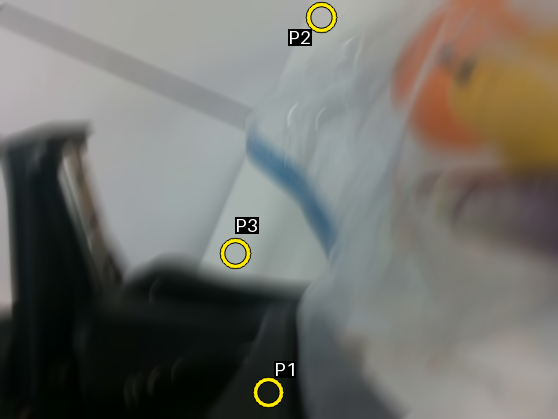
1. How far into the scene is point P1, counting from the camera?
Approximately 3.3 inches.
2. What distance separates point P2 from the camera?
It's about 24.8 inches away.
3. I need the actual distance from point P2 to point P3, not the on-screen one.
That's roughly 11.7 inches.
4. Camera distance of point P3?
Point P3 sits about 25.1 inches away.
